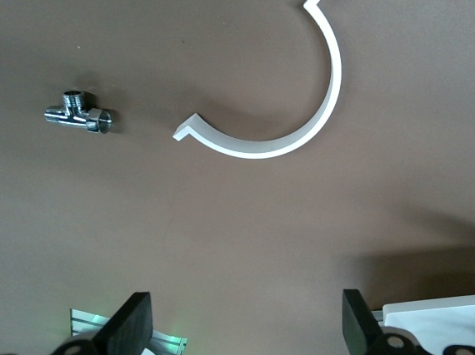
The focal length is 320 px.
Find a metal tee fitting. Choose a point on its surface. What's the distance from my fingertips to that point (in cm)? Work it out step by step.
Where the fingertips would meet: at (249, 297), depth ~ 16.4 cm
Metal tee fitting: at (79, 115), depth ~ 31.9 cm
Ahead = object depth - fingertip depth = 31.9 - 16.4 = 15.5 cm
Right of the fingertips ~ -17.9 cm
Down from the fingertips ~ -12.3 cm
Straight-line distance = sqrt(ahead**2 + right**2 + down**2) = sqrt(15.5**2 + (-17.9)**2 + (-12.3)**2) = 26.7 cm
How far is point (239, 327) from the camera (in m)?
0.515
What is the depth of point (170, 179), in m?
0.373
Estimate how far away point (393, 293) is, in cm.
44.3
